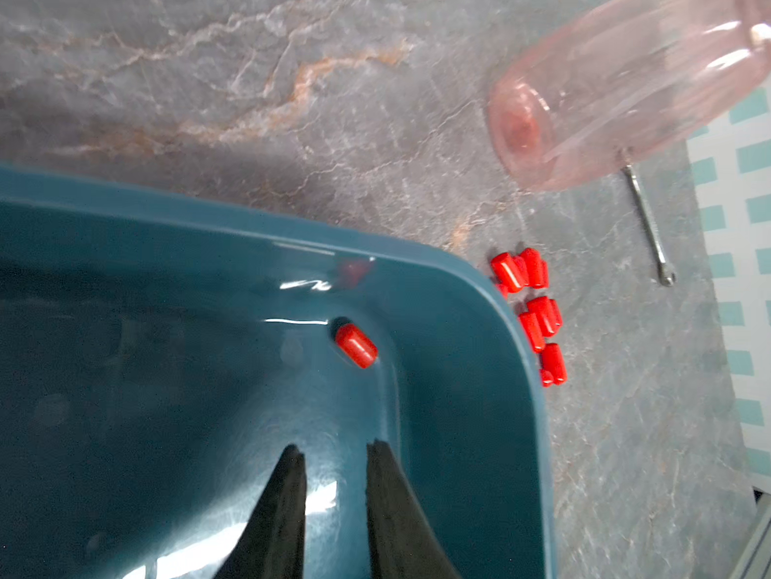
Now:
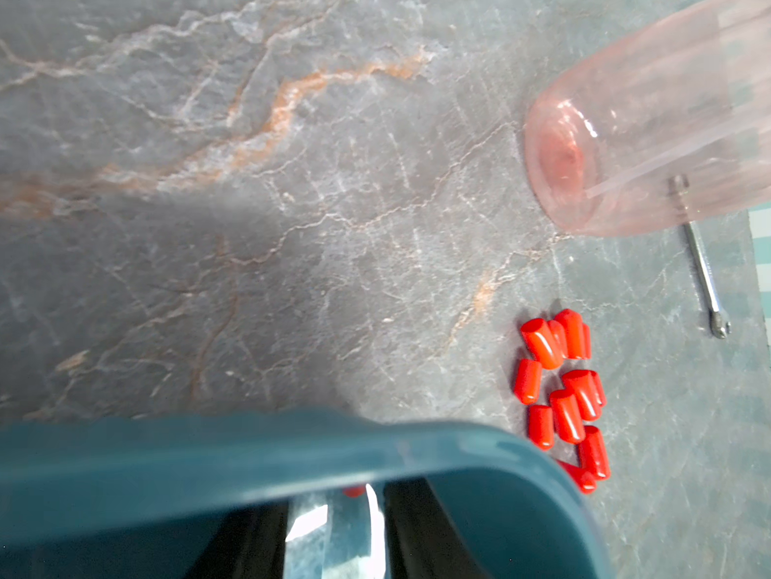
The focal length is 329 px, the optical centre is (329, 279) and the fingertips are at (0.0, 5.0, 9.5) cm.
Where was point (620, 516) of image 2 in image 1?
[580, 421]
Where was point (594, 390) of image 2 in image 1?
[552, 313]
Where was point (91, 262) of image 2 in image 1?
[179, 187]
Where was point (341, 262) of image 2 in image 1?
[348, 200]
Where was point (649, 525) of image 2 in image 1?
[607, 432]
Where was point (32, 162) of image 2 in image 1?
[139, 117]
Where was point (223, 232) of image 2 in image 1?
[264, 172]
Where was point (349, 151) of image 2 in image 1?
[352, 117]
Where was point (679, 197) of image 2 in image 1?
[621, 154]
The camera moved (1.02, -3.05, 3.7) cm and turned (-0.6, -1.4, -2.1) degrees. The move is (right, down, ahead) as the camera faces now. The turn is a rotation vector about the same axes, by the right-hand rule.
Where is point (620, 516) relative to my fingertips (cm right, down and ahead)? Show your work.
Match in image 1: (580, 421)
Lens distortion: small
Corrected for the turn = (580, 421) rotated by (0.6, 1.4, 2.1) degrees = (586, 429)
Parallax in y = 429 - 516 = -87 px
Pixels from centre = 429 - 279 = 150 px
Depth = (focal length × move down - pixels from centre × move ahead) / parallax = (329 × (-3.05) - 150 × 3.7) / (-87) = (-1003.45 - 555) / (-87) = -1558.45 / (-87) = 17.9 cm
Right of the camera ≈ 15.8 cm
Down from the camera ≈ 12.2 cm
Offset = (right, down, depth) - fingertips = (15.8, 12.2, 17.9) - (0.0, 5.0, 9.5) = (15.8, 7.2, 8.4) cm
Would the fingertips close on that exact spot? no
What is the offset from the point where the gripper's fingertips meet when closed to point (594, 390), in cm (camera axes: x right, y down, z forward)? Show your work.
Match in image 1: (552, 313)
Lens distortion: small
Corrected for the turn = (552, 313) rotated by (0.6, 1.4, 2.1) degrees = (562, 318)
Parallax in y = 318 - 390 = -72 px
Pixels from centre = 318 - 279 = 39 px
Depth = (focal length × move down - pixels from centre × move ahead) / parallax = (329 × (-3.05) - 39 × 3.7) / (-72) = (-1003.45 - 144.3) / (-72) = -1147.75 / (-72) = 15.9 cm
Right of the camera ≈ 12.8 cm
Down from the camera ≈ 5.0 cm
Offset = (right, down, depth) - fingertips = (12.8, 5.0, 15.9) - (0.0, 5.0, 9.5) = (12.8, 0.0, 6.4) cm
Would the fingertips close on that exact spot? no
